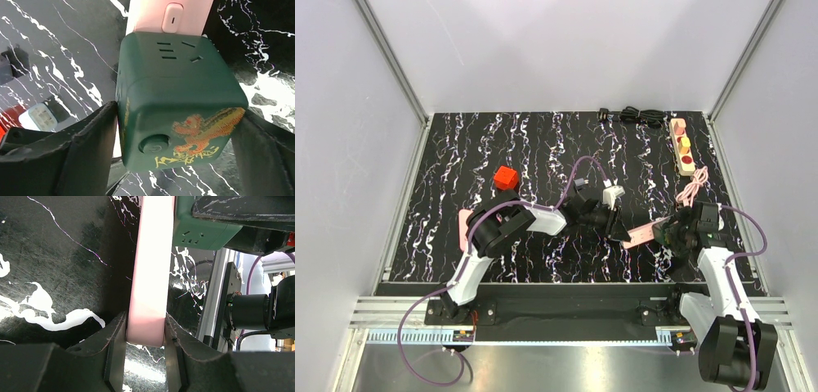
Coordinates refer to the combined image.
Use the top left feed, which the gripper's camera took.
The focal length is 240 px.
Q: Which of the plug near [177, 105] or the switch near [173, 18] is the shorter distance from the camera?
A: The plug is nearer.
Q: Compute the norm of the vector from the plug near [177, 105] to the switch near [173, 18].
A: Around 5.5 centimeters.
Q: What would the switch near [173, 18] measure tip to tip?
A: 1.6 centimeters, roughly.
